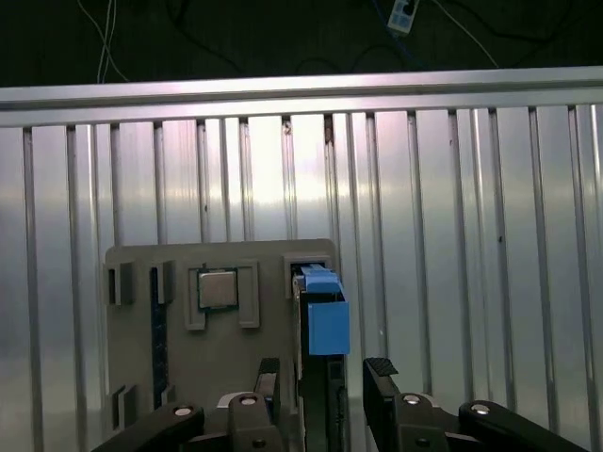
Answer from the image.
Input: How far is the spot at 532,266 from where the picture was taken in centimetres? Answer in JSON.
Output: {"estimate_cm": 35.7}
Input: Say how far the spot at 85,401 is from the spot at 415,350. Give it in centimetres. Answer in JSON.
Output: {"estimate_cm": 30.9}
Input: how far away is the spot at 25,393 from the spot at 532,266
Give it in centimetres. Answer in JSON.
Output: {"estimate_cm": 48.7}
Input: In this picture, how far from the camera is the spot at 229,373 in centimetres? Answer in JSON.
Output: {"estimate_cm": 33.4}
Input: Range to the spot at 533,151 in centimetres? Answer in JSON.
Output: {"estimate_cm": 36.4}
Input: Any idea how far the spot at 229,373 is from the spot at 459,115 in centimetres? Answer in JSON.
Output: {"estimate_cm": 32.3}
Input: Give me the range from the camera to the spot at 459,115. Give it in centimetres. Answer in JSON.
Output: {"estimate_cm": 35.8}
